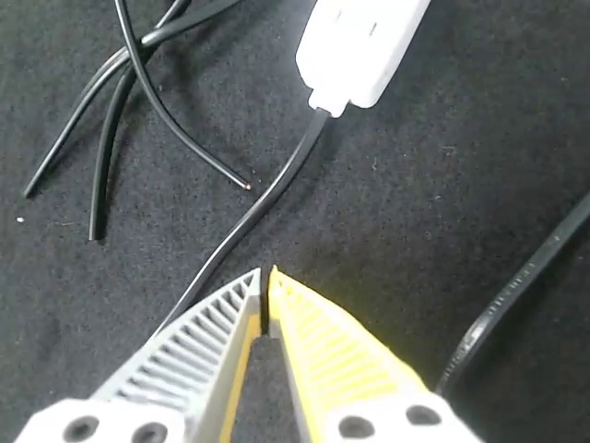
- point x=543, y=298 z-depth: 4.9 in
- depth of point x=154, y=36: 5.8 in
- point x=154, y=36 to point x=564, y=84 dist: 5.3 in
- distance point x=288, y=263 to point x=543, y=298: 3.1 in
- point x=564, y=84-point x=136, y=369 closer to camera: point x=136, y=369
